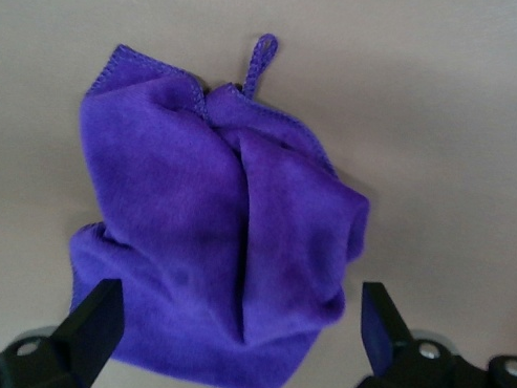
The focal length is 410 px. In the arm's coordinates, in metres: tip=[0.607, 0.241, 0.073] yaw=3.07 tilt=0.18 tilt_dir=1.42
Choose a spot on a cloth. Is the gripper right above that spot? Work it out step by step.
Cloth: pixel (230, 235)
Where the gripper would land: (252, 233)
Error right in the picture: about -0.012 m
Error up in the picture: about -0.002 m
Picture right, in the arm's axes = (cos(yaw), sin(yaw)) = (cos(3.07), sin(3.07)) = (-0.997, 0.072)
Picture up, in the arm's axes = (-sin(yaw), cos(yaw)) = (-0.072, -0.997)
Move = error right * picture right + error up * picture up = -0.012 * (-0.997, 0.072) + (-0.002) * (-0.072, -0.997) = (0.012, 0.001) m
Target = tip + move = (0.607, 0.241) + (0.012, 0.001) = (0.619, 0.242) m
Length of the move = sqrt(0.012^2 + 0.001^2) = 0.012 m
Lined up (within 0.02 m)? 0.012 < 0.02, so yes
